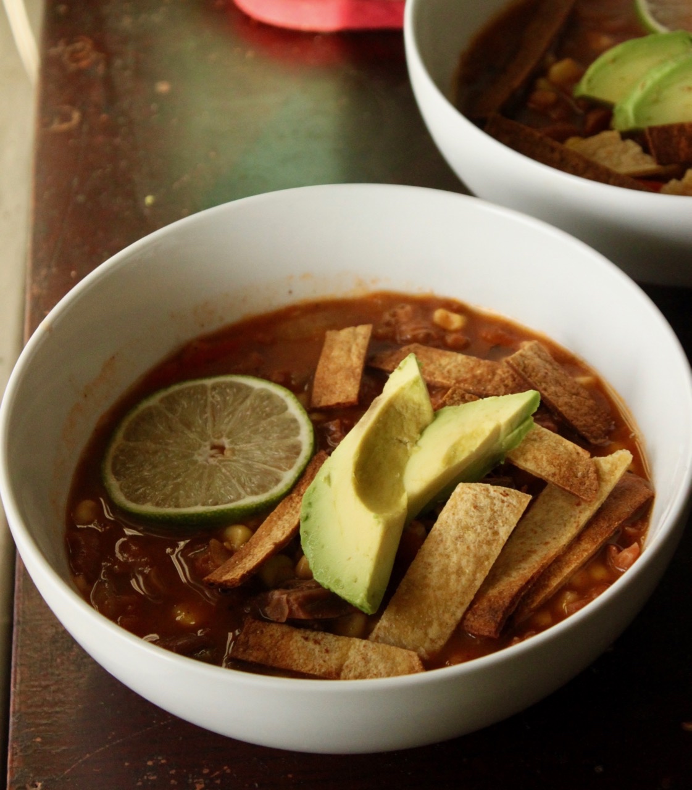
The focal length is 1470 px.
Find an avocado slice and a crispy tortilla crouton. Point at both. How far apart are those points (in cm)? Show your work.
Avocado slice: pixel (366, 494), depth ≈ 31.7 cm
Crispy tortilla crouton: pixel (538, 546), depth ≈ 32.5 cm
Difference in the image plane ≈ 4.0 cm
Depth difference = 32.5 - 31.7 = 0.8 cm
Straight-line distance = √(difference in the image plane² + depth difference²) = √(4.0² + 0.8²) = 4.1 cm
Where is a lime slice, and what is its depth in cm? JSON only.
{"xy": [208, 451], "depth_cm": 36.1}
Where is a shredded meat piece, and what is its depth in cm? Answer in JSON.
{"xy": [301, 603], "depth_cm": 31.8}
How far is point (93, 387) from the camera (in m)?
0.369
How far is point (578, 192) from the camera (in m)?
0.379
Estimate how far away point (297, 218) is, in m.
0.388
